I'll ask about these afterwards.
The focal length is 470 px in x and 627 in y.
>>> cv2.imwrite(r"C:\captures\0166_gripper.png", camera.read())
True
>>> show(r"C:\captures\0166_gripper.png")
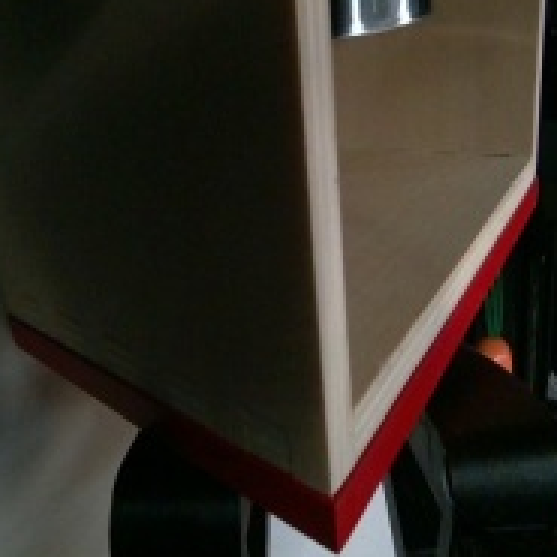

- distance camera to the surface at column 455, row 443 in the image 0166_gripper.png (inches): 2.9
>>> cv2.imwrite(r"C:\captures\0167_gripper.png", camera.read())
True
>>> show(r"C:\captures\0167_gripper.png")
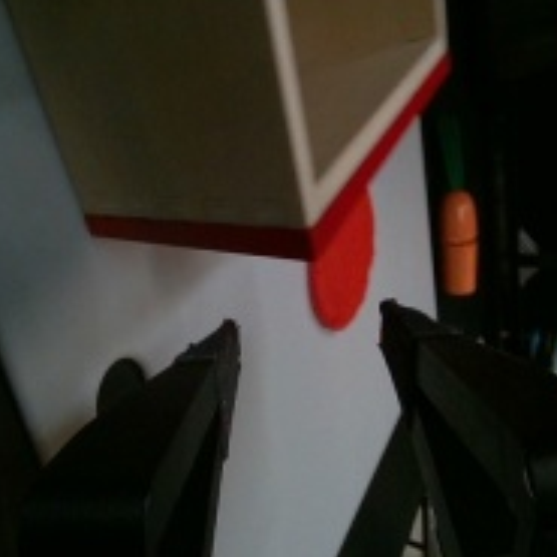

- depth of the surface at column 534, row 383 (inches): 3.5
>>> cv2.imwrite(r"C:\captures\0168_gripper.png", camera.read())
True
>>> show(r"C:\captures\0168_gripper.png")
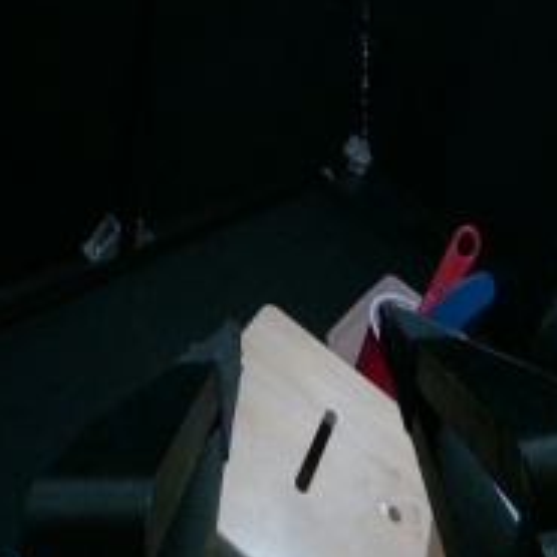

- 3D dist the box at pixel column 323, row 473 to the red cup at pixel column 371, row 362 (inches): 5.3
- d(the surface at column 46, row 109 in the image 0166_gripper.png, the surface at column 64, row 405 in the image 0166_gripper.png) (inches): 2.3
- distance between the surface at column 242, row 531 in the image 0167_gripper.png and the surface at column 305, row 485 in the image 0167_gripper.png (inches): 1.9
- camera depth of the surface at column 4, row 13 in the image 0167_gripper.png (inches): 4.8
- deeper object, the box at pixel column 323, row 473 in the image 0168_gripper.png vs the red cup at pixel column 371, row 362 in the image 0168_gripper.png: red cup
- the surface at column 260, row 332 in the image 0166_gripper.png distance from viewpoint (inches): 2.2
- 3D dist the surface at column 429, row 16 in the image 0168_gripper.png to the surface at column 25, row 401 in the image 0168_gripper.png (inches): 27.9
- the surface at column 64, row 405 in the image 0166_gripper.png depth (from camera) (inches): 4.2
